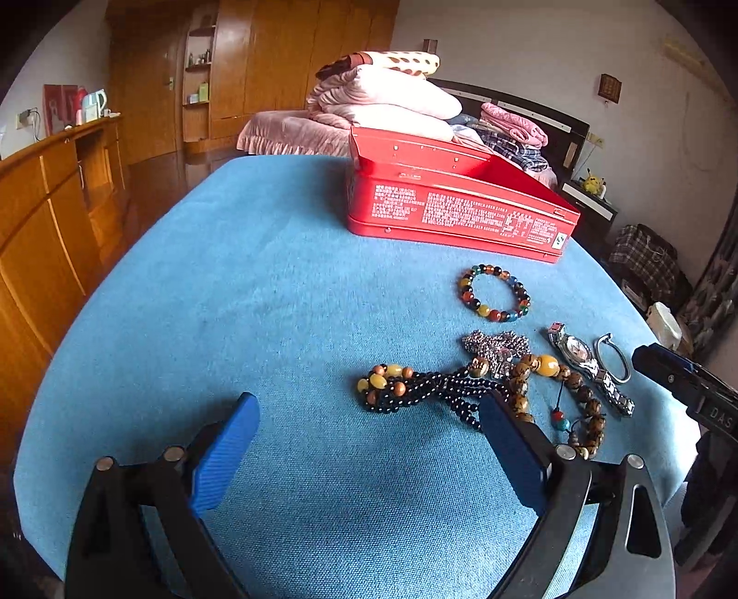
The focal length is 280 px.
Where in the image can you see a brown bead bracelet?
(586, 401)

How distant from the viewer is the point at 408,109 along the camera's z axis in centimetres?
103.4

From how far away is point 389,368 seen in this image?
0.129 meters

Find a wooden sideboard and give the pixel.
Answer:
[51, 203]

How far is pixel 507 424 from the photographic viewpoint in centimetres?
8.2

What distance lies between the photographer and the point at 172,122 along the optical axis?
2.173 meters

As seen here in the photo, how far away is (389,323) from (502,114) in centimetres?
196.1

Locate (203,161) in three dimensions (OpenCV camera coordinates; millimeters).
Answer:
(-1706, -1571, 2256)

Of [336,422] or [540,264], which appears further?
[540,264]

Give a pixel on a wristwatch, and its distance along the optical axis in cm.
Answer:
[591,367], 15.2 cm

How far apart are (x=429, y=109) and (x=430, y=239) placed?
4.114 ft

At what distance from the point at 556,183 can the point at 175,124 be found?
13.171 ft

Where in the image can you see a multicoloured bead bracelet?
(495,291)

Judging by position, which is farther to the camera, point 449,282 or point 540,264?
point 540,264

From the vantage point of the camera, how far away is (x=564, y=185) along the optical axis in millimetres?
1598

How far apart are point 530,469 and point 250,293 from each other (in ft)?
0.557

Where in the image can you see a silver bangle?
(611,357)

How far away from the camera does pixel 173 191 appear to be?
1.637 m

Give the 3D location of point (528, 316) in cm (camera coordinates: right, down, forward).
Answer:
(12.1, 0.2, 19.1)

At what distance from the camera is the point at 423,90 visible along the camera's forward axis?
3.218 feet

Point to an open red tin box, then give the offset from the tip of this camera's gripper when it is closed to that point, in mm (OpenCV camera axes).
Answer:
(457, 203), offset (75, -128, 89)

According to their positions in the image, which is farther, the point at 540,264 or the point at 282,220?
the point at 540,264

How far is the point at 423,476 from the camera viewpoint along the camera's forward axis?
4.06 inches
